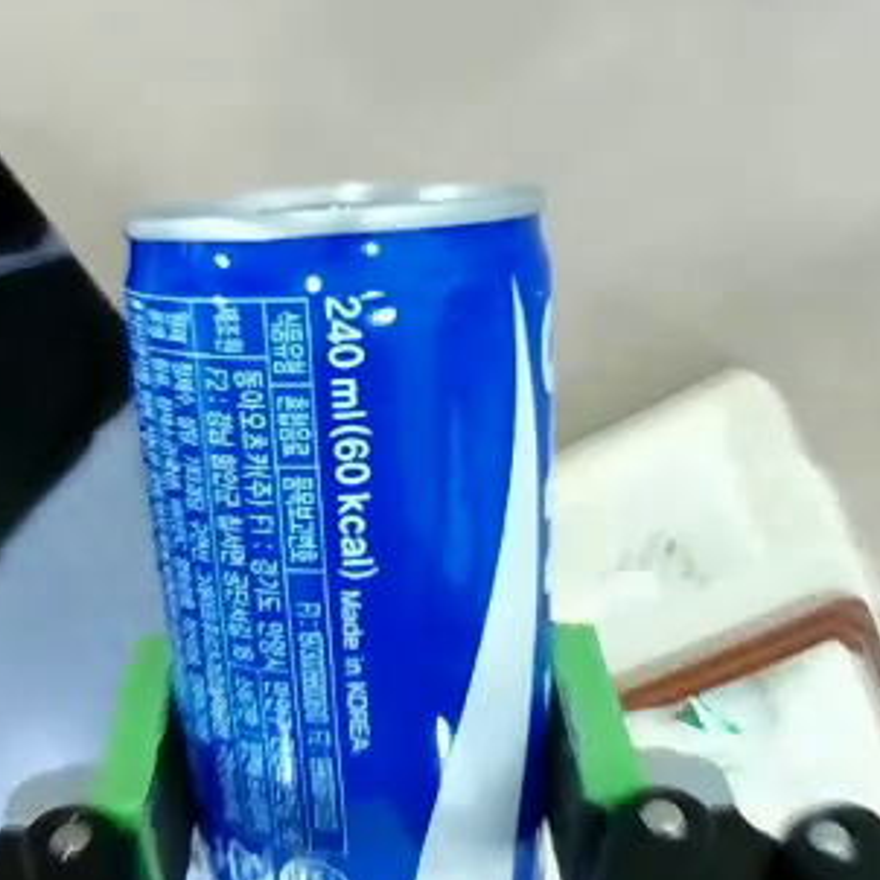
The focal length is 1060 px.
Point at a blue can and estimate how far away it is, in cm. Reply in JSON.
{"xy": [345, 383], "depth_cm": 10.7}
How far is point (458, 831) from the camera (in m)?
0.120
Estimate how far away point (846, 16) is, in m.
0.415
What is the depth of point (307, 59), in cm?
46.1
